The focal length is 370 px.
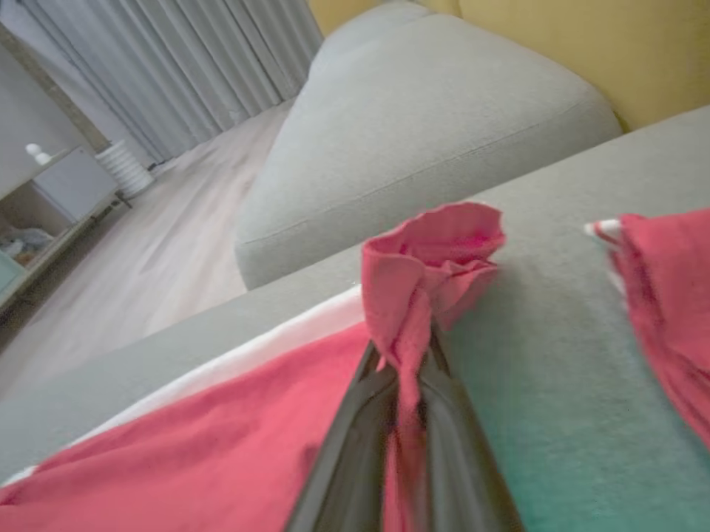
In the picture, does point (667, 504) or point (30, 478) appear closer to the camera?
point (667, 504)

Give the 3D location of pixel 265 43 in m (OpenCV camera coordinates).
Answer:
(-0.698, -1.776, 3.137)

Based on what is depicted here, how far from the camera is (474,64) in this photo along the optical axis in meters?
0.593

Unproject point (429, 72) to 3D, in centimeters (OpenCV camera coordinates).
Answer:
(13.2, -34.1, 65.3)

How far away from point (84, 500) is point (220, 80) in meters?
3.681

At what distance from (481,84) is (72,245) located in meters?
3.142

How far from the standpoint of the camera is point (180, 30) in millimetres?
3104

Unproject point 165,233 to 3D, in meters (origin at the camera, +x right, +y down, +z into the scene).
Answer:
(-0.939, -0.155, 1.965)

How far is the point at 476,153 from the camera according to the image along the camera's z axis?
434mm

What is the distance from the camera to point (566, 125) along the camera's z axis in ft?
1.358

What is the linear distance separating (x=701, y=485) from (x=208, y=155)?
3274 mm

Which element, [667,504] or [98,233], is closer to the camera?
[667,504]

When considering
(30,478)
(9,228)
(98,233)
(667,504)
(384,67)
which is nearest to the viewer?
(667,504)

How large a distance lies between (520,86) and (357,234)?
29.1 cm

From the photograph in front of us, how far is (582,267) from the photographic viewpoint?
0.176 metres

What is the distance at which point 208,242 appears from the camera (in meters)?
1.592

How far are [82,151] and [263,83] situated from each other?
4.775ft

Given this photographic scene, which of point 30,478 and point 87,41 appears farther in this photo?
point 87,41

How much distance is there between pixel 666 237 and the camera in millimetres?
104

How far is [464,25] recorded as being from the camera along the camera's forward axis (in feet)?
2.901

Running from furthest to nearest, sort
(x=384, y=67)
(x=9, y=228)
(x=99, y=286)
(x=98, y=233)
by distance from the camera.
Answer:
(x=98, y=233), (x=9, y=228), (x=99, y=286), (x=384, y=67)

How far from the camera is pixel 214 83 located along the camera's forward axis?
331.3 centimetres

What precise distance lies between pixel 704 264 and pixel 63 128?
3679 millimetres
